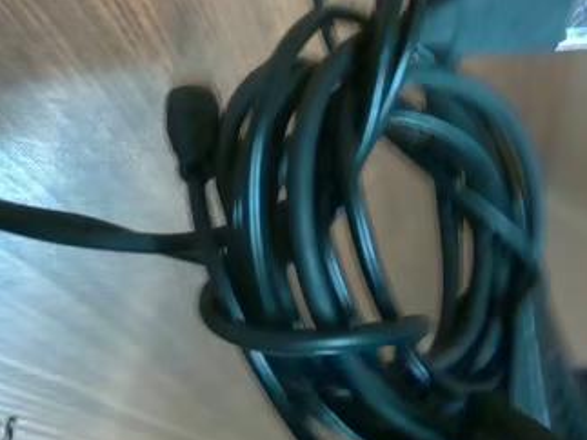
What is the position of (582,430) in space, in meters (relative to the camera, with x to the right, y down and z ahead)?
(0.066, 0.048, 0.144)

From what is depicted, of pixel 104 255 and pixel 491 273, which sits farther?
pixel 104 255

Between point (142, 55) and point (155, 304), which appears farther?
point (155, 304)

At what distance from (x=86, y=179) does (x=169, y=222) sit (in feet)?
0.191

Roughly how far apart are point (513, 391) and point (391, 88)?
2.68 inches

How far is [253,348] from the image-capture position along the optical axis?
0.098 m

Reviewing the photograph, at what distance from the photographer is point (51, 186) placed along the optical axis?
20.4cm

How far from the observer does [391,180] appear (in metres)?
0.436

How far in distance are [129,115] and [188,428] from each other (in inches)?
9.92

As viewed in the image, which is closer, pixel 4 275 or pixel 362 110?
pixel 362 110

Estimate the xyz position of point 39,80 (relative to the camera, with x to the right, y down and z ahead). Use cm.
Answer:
(-8.1, -4.4, 17.9)

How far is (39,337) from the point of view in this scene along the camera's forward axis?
0.237m

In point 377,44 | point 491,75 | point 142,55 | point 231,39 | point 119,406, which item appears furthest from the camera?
point 491,75

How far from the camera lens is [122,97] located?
208 millimetres

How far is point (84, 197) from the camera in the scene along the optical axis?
0.714 ft

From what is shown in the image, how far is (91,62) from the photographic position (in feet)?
0.626

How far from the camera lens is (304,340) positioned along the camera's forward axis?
0.096 meters

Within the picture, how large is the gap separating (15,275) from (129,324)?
8.1 cm

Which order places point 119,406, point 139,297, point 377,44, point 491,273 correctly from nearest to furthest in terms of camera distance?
point 377,44 < point 491,273 < point 139,297 < point 119,406

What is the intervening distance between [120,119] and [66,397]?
0.469 ft

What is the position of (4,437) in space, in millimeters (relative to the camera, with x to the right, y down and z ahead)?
(-130, 98, 253)

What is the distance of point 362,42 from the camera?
4.32 inches
